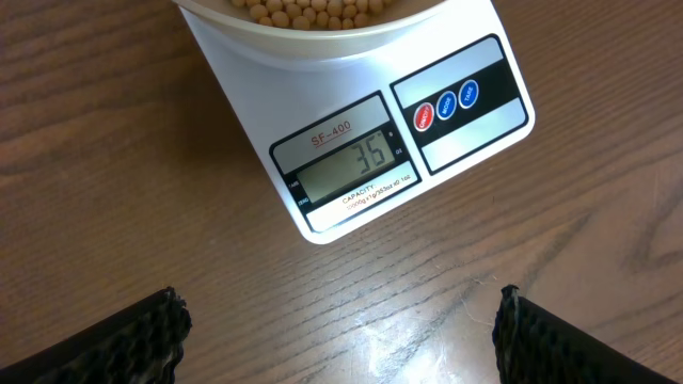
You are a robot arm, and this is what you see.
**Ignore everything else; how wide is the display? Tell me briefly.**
From the image, the width of the display is estimated at 18 mm.

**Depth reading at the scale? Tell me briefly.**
The scale lies at roughly 189 mm from the camera.

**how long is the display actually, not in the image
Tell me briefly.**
Measured along its longest side, the display is about 52 mm.

